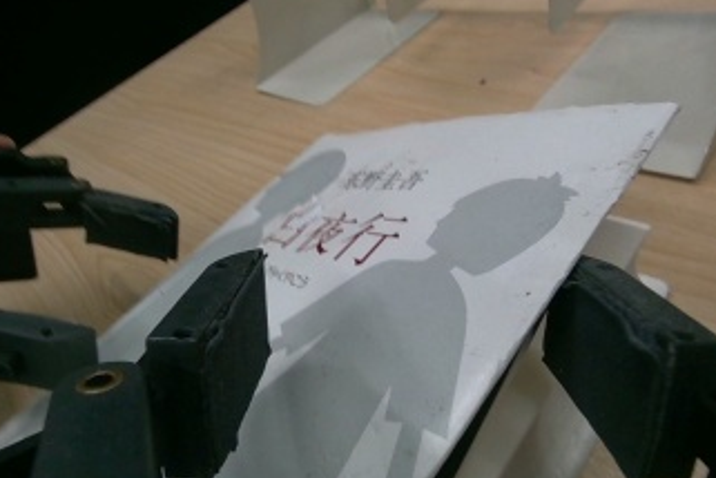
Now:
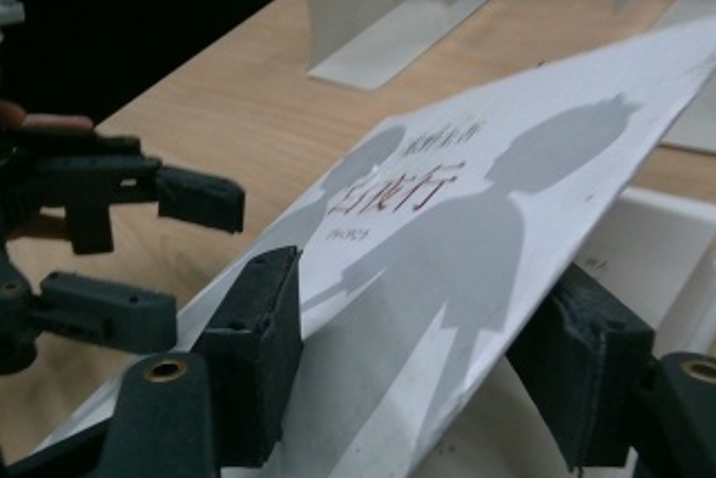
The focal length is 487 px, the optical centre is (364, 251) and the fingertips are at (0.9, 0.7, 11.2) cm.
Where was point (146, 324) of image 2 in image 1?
[61, 358]
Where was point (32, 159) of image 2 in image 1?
out of view
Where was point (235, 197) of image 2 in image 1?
[167, 224]
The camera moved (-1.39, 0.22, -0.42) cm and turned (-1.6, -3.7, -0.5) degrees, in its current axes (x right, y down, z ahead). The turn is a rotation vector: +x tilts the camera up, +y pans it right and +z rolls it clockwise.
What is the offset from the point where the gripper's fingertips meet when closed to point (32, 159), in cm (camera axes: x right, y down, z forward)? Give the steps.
In image 1: out of view, so can't triangulate
Depth ≈ 20.2 cm
Right of the camera ≈ -14.0 cm
Down from the camera ≈ -3.9 cm
From the fingertips = (right, down, depth) - fingertips = (-14.0, -3.9, 20.2) - (0.9, 0.7, 11.2) = (-14.9, -4.6, 9.0) cm
Would the fingertips close on that exact spot? no
